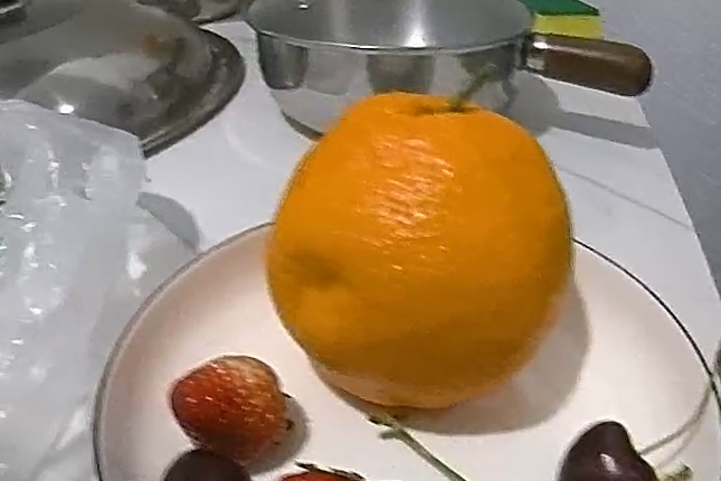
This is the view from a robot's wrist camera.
Rejecting the object shown lower in the frame, which of the orange at x=423, y=243 or the strawberry at x=229, y=404 would be chosen?
[A] the orange
[B] the strawberry
[A] the orange
In this frame rotated by 180 degrees, is the orange at x=423, y=243 to the left or right of the strawberry at x=229, y=404?
[A] right
[B] left
[B] left
If this image were a map with north pointing up, which of the strawberry at x=229, y=404 or the orange at x=423, y=243 would lie further north?
[A] the orange
[B] the strawberry
[A] the orange
Which way does the strawberry at x=229, y=404 travel if it's shoved inward, toward the photo's middle, left or right?
[A] left
[B] right
[B] right
